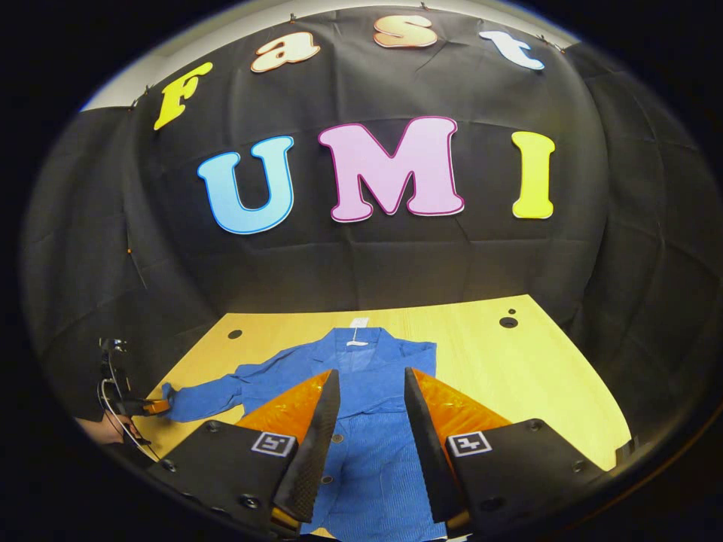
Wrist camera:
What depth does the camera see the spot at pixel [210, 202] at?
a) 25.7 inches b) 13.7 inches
a

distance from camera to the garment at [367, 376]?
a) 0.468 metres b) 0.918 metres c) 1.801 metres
a

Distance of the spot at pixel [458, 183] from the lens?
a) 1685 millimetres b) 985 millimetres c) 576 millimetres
c

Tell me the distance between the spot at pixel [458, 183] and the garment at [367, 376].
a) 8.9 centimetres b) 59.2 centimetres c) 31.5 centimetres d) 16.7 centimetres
b

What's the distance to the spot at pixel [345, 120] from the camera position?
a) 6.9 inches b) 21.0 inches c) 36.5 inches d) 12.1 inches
b

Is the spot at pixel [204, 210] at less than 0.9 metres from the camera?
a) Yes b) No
a

